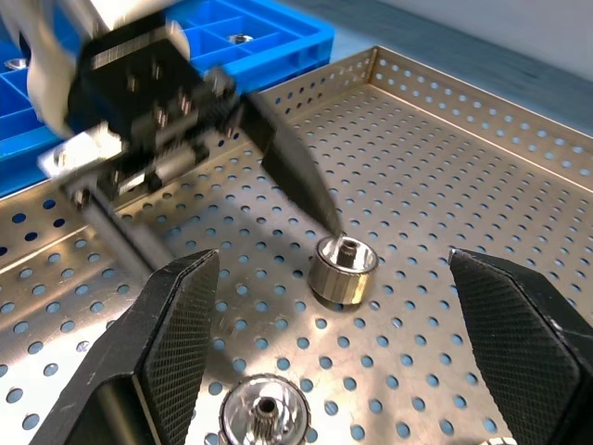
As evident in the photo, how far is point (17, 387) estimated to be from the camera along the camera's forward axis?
0.517ft

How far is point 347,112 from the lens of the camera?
357 mm

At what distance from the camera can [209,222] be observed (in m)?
0.238

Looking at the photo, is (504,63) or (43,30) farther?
(504,63)

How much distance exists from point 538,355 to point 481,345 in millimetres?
21

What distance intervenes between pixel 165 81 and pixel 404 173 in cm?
21.3

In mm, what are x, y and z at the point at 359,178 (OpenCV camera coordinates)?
(55, -35, 288)

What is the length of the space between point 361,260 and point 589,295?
0.160 m

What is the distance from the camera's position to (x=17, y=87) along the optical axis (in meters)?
0.261

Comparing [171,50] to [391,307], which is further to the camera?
[391,307]

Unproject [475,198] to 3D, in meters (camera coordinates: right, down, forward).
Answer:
(0.147, -0.019, 0.287)

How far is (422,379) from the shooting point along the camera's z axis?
184 millimetres

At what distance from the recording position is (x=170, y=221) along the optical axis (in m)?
0.235

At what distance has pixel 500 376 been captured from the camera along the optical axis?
0.251 feet

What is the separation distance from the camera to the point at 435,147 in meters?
0.331

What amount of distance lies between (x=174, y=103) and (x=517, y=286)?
0.424 ft

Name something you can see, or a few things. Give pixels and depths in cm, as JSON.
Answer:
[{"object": "brass-tinted roller", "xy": [343, 270], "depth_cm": 19.1}]

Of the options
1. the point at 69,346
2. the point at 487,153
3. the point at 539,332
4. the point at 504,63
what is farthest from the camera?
the point at 504,63
